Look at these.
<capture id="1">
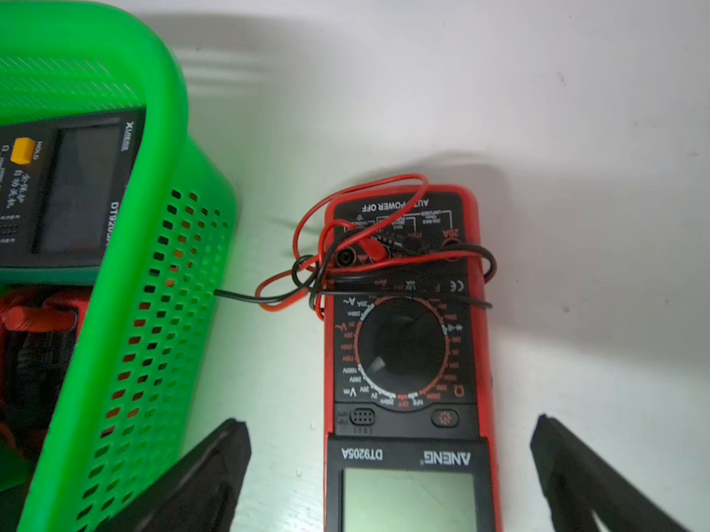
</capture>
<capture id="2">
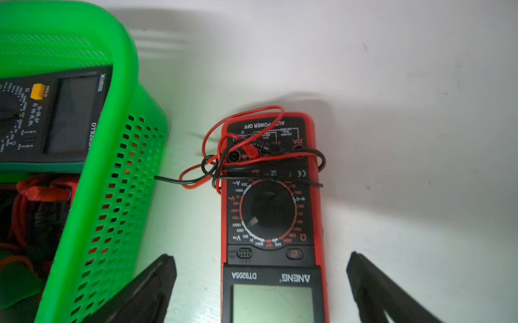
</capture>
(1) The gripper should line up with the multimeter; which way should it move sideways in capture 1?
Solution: Left.
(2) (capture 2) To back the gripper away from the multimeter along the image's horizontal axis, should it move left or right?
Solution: Right.
